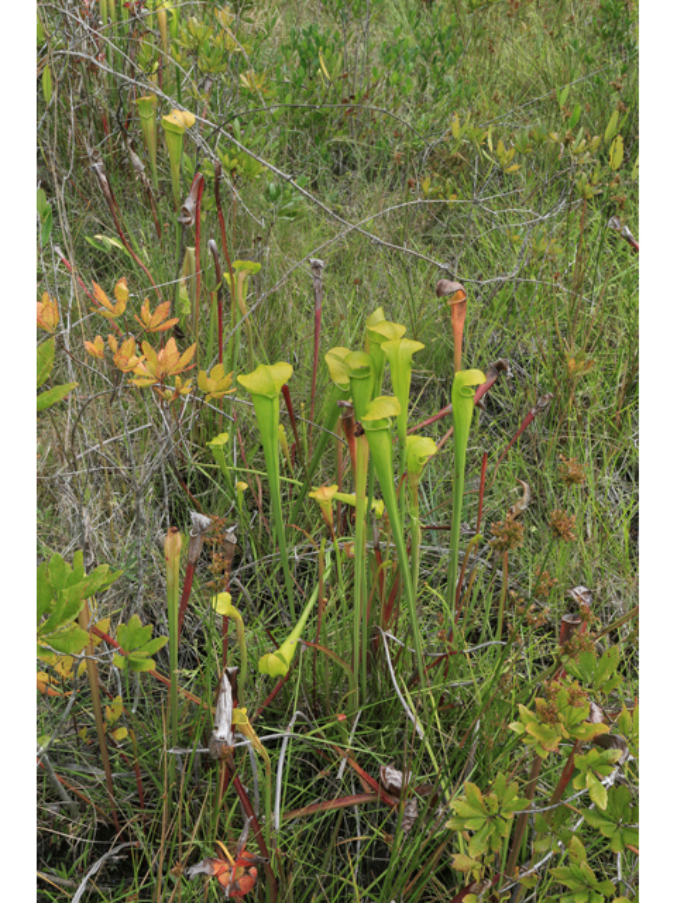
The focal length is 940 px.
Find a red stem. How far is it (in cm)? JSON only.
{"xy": [198, 239], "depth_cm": 210.9}
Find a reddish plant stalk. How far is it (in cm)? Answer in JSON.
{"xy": [318, 322], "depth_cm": 189.9}
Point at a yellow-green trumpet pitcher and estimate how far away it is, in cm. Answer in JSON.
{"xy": [268, 432], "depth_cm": 152.6}
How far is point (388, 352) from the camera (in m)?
1.39
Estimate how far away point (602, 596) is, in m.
2.07
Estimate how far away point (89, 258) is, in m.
2.90
